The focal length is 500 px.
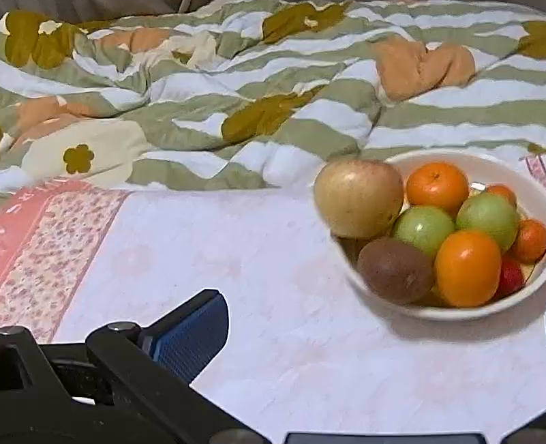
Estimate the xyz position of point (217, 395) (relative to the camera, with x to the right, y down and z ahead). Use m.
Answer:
(-0.047, 0.133, 0.379)

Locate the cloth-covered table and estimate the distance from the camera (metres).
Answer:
[267,293], 0.442 metres

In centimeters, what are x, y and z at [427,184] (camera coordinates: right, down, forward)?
(13.5, -3.3, 43.3)

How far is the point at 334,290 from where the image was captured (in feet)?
1.41

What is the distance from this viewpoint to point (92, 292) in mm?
481

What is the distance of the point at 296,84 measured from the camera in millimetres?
1038

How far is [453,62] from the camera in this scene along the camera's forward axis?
38.21 inches

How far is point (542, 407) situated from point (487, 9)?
3.908 ft

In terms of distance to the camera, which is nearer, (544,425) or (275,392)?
(544,425)

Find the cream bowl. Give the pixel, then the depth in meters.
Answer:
(544, 202), 0.408 meters

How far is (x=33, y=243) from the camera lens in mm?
552

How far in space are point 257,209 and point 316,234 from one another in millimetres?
74

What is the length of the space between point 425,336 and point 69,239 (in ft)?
1.29

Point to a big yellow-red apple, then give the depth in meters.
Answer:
[357,197], 0.381 meters

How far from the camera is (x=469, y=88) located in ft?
3.07

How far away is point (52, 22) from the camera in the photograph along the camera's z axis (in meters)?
1.25

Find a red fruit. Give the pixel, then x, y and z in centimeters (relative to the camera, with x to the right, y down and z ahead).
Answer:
[510, 278], at (18.2, 4.7, 36.4)

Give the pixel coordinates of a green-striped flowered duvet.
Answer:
(307, 95)

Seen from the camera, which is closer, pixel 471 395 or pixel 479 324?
pixel 471 395

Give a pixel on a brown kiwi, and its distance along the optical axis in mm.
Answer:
(396, 271), 349 mm

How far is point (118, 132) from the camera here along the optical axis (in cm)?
98.5

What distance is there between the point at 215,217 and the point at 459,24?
37.32 inches

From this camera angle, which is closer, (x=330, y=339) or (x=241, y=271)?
(x=330, y=339)
